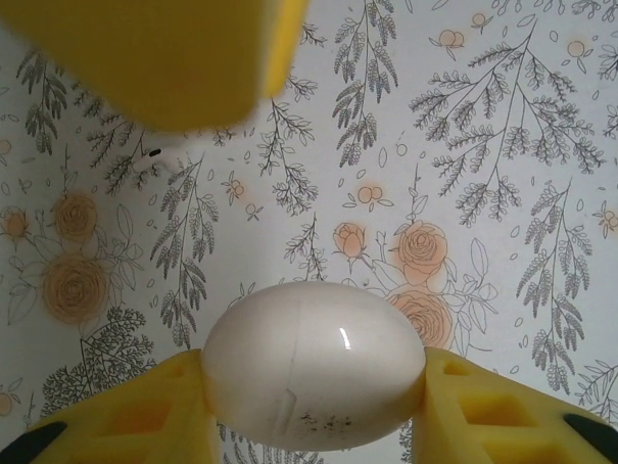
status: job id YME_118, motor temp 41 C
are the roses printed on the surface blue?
No, the printed roses are a peachy orange.
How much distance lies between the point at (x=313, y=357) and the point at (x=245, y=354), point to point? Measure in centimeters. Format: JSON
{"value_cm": 1.3}
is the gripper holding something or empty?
Holding something
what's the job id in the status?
The job id is YME_118.
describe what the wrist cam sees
Yellow gripper fingers hold a smooth, whitish oval object at the bottom of the frame. Behind it is a pale surface printed with dark leafy sprigs and peach roses. A blurry yellow shape covers part of the upper left.
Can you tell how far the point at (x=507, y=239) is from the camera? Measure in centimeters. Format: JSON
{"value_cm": 21.3}
